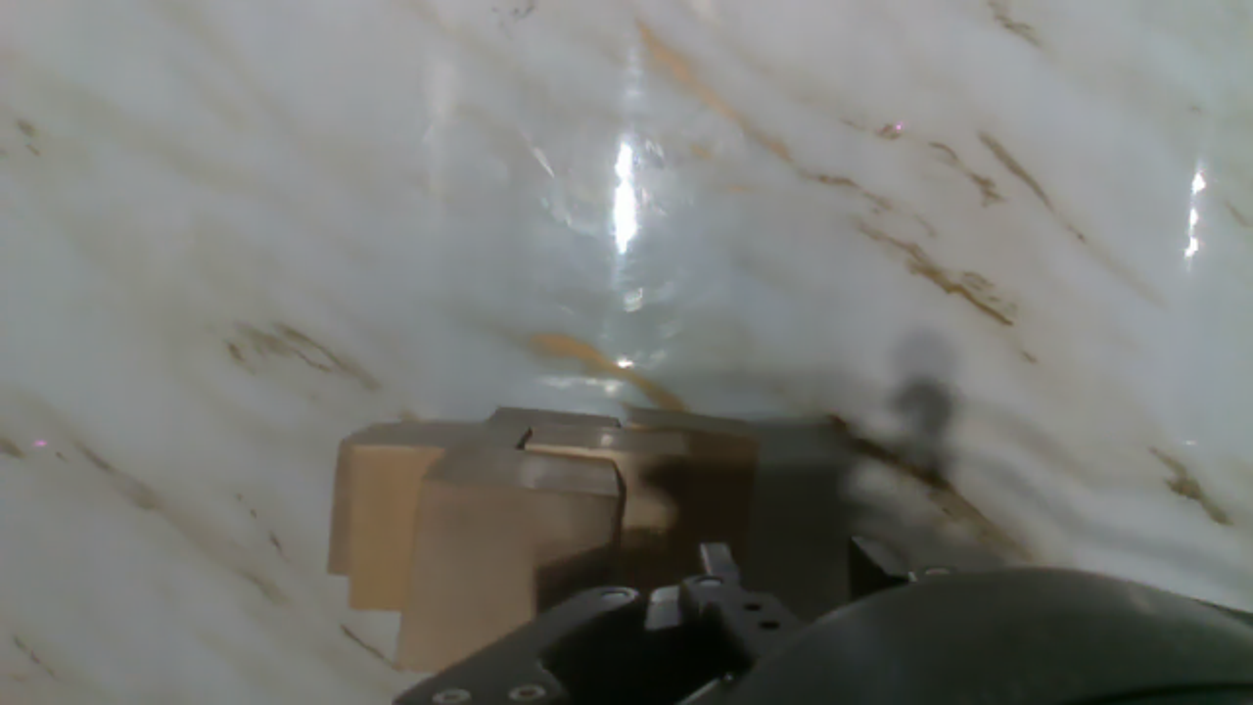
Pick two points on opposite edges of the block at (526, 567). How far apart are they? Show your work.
True size ~ 5.8 cm
Endpoints: (413, 551), (605, 578)
Size in pixels = sqrt((605 - 413)**2 + (578 - 551)**2) = 194 px
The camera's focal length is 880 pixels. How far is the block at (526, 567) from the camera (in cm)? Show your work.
Distance = focal length * true size / size in pixels = 880 * 5.8 / 194 = 26.3 cm
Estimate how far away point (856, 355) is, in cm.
43.3
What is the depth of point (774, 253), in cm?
42.9
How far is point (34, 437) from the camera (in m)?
0.432
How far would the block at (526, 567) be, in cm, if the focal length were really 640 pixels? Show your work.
Distance = focal length * true size / size in pixels = 640 * 5.8 / 194 = 19.1 cm
